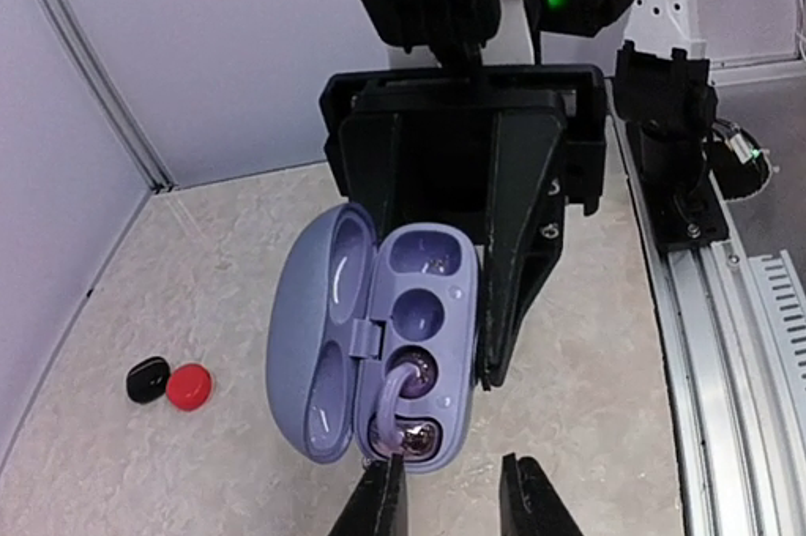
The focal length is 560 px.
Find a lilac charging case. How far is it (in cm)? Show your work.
Location: (357, 301)
Edges: (269, 326), (473, 347)
Span in the image = √((473 - 269)² + (347 - 326)²) = 205 px
True span ≈ 4.8 cm
Distance = focal length × true span / span in the image = 560 × 4.8 / 205 = 13.1 cm
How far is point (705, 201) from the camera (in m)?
0.486
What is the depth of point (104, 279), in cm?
68.2
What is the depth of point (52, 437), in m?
0.483
